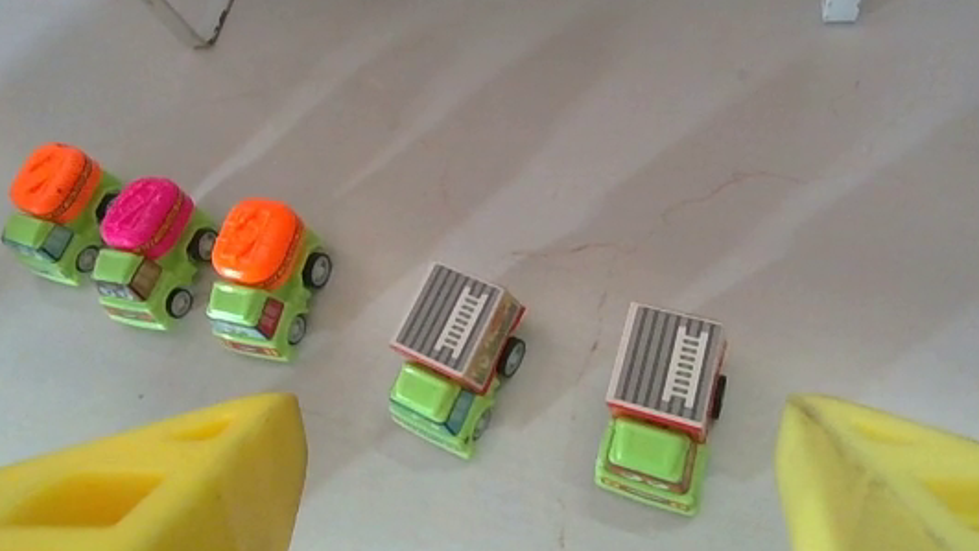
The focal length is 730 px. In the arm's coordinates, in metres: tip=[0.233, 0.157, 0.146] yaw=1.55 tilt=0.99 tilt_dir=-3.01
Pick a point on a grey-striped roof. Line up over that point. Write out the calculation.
Grey-striped roof: pixel (672, 351)
Spot straight below the gripper: (639, 508)
Offset right in the image ≈ 0.014 m
Offset up in the image ≈ 0.035 m
Image right, in the arm's axes = (cos(yaw), sin(yaw)) = (cos(1.55), sin(1.55)) = (0.021, 1.000)
Image up, in the arm's axes = (-sin(yaw), cos(yaw)) = (-1.000, 0.021)
Move = offset right * image right + offset up * image up = 0.014 * (0.021, 1.000) + 0.035 * (-1.000, 0.021) = (-0.035, 0.015) m
New position = tip + move = (0.233, 0.157) + (-0.035, 0.015) = (0.198, 0.172) m
Length of the move = sqrt((-0.035)^2 + 0.015^2) = 0.038 m
Lined up already (within 0.02 m)? 0.038 >= 0.02, so no
